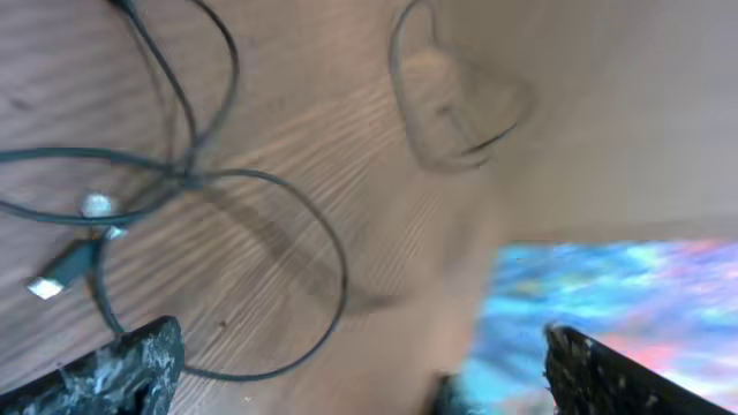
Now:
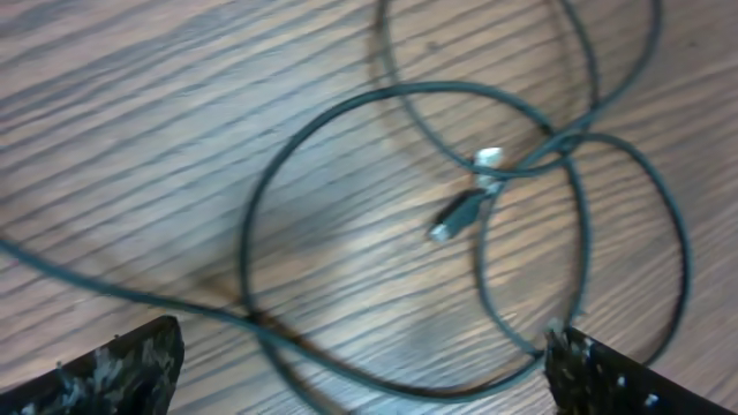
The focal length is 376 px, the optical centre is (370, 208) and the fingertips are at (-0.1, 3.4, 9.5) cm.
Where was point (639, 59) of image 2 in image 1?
[228, 92]
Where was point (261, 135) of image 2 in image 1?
out of view
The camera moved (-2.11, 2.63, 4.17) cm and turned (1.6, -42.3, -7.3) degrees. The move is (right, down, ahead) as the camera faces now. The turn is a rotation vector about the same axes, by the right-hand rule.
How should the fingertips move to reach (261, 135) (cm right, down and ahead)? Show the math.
In image 1: out of view, so can't triangulate
Estimated depth ≈ 15.4 cm
Right of the camera = (x - centre x) * depth / focal length = (261 - 370) * 15.4 / 376 = -4.5 cm
Down from the camera = (y - centre y) * depth / focal length = (135 - 208) * 15.4 / 376 = -3.0 cm
Offset = (right, down, depth) - fingertips = (-4.5, -3.0, 15.4) - (-0.1, 3.4, 9.5) = (-4.4, -6.4, 5.9) cm
Between the fingers? no
